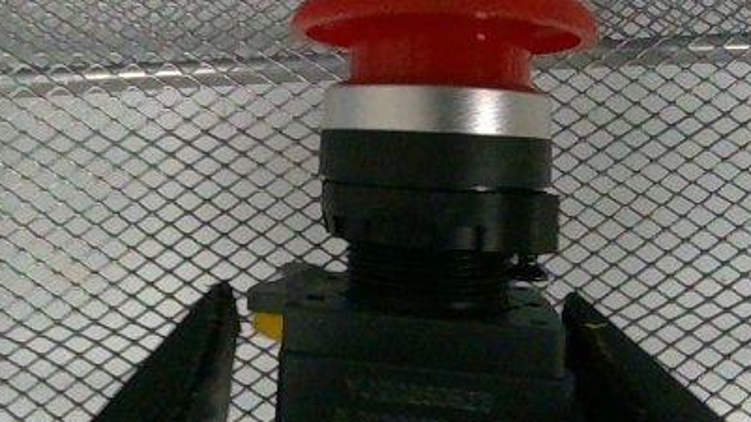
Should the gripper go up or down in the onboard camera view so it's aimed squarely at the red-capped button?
up

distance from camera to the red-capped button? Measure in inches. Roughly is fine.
about 4 inches

